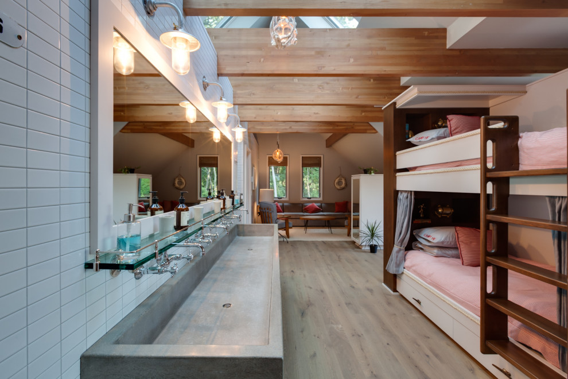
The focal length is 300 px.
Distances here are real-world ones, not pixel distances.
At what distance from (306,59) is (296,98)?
3.83 feet

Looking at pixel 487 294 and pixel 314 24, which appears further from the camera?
pixel 314 24

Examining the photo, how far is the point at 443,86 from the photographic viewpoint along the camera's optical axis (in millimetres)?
3055

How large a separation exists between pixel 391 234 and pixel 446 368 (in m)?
1.67

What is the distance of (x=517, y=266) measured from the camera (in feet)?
5.34

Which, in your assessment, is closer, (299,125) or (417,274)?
(417,274)

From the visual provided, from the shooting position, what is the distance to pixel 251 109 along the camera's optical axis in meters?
4.96

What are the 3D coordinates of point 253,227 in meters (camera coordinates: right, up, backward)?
(-0.36, -0.45, -3.54)

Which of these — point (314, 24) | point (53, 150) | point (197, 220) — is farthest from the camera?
point (314, 24)

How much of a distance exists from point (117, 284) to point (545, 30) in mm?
3440

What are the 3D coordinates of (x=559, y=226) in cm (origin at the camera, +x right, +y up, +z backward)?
(126, -17, -135)

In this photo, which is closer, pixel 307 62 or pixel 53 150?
pixel 53 150

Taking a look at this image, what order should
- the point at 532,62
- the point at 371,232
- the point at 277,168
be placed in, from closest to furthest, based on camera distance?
the point at 532,62 < the point at 371,232 < the point at 277,168

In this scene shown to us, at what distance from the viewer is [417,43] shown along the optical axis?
108 inches

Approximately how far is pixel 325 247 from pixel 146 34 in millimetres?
5552

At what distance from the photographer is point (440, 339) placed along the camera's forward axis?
253 centimetres

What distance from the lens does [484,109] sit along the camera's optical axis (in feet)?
11.2

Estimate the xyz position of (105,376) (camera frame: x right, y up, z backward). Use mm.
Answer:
(-521, -546, -861)

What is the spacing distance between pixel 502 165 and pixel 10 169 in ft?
7.69

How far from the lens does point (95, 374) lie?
0.86m

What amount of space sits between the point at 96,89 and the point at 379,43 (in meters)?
2.58

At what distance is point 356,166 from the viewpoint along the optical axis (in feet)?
32.5

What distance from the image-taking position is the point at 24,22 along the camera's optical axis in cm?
67
